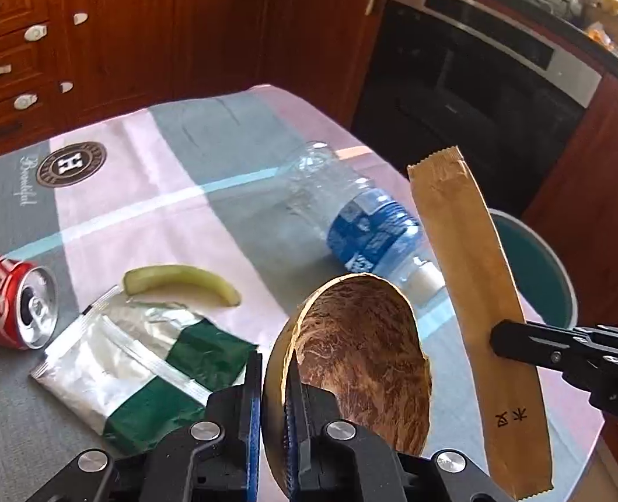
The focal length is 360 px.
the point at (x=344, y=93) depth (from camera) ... 1.102 metres
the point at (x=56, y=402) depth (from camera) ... 0.167 metres
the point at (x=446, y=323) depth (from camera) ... 0.274 metres
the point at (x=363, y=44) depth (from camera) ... 0.944 metres
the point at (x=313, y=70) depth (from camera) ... 1.166 metres
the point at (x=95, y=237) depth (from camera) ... 0.258 metres
